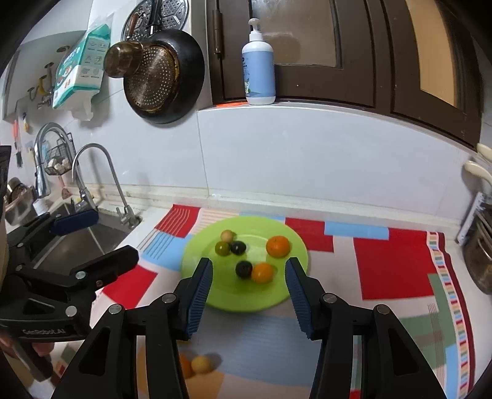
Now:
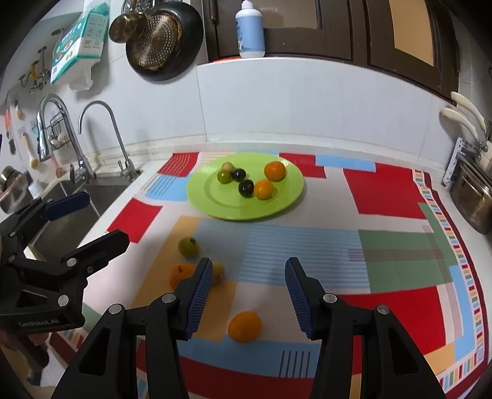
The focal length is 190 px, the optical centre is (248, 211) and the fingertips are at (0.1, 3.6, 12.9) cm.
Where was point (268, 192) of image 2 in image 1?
[267, 277]
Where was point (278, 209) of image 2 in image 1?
[275, 303]
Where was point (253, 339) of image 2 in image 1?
out of view
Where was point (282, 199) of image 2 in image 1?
[281, 287]
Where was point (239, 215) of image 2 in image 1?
[234, 303]
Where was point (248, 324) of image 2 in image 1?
out of view
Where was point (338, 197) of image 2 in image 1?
[343, 275]
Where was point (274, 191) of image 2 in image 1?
[274, 272]
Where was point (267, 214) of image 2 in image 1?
[263, 307]
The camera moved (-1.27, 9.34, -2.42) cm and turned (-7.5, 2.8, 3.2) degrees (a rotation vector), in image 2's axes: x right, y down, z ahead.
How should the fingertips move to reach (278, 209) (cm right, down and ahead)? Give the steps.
Match in image 1: (275, 303)
Lens distortion: too large to triangulate
Depth ≈ 28.2 cm
Right of the camera = (x - centre x) × depth / focal length = (278 - 248) × 28.2 / 190 = 4.5 cm
Down from the camera = (y - centre y) × depth / focal length = (209 - 211) × 28.2 / 190 = -0.3 cm
From the fingertips = (right, down, depth) - fingertips = (4.5, -0.3, 28.2) - (0.1, 3.6, 12.9) = (4.4, -3.9, 15.3) cm
Between the fingers? no
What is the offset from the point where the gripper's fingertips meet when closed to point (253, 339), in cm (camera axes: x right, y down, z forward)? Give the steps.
Match in image 1: out of view, so can't triangulate
Depth ≈ 14.9 cm
Right of the camera ≈ 0.4 cm
Down from the camera ≈ 12.1 cm
From the fingertips = (right, down, depth) - fingertips = (0.4, 12.1, 14.9) - (0.1, 3.6, 12.9) = (0.3, 8.5, 2.0) cm
Between the fingers? no
